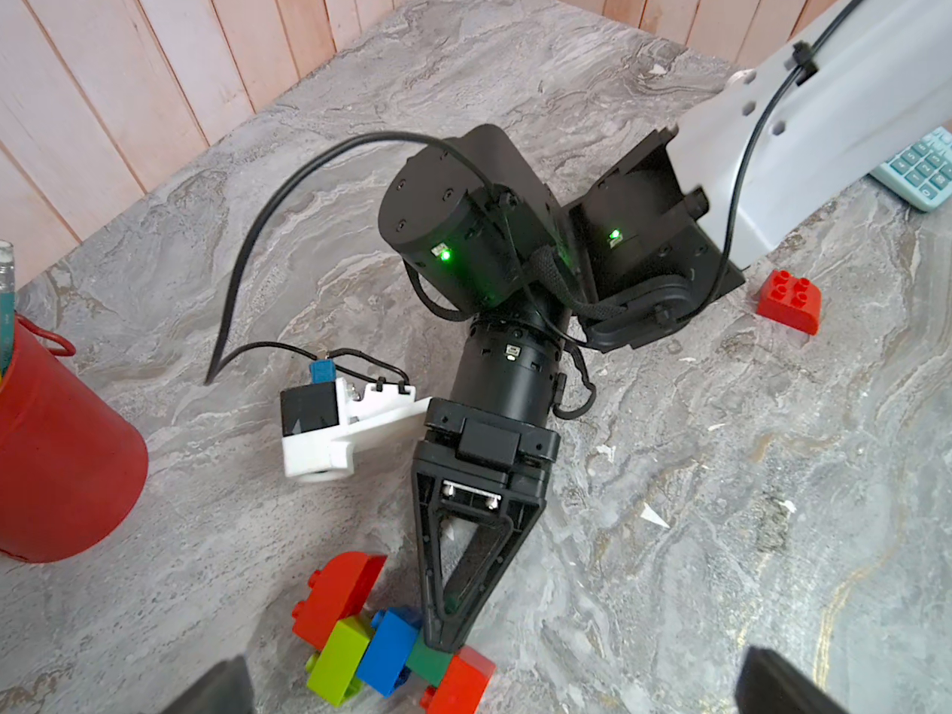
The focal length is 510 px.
Prompt: Does the left side of the frame lie nearer to the white bracket located at 326,444 than the right side does?
Response: yes

Prompt: If the blue plug located at 322,372 were moved across to the opposite side of the gripper, which way would it go in the image, left or right?
Response: right

